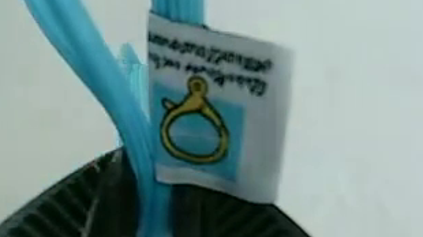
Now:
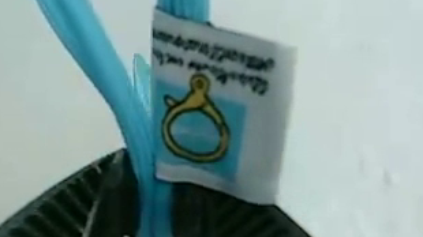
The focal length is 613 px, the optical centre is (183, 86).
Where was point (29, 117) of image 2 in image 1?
[7, 159]
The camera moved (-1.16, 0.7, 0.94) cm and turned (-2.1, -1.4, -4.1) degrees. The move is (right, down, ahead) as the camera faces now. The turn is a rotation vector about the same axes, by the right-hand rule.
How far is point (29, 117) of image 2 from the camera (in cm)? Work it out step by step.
Same point in image 1: (7, 159)
Lens distortion: small
Without the rotation = (7, 159) rotated by (2.1, 1.4, 4.1) degrees = (20, 124)
Shift in x = 20 − 29 = -9 px, too small to triangulate
Estimated depth ≈ 67.2 cm
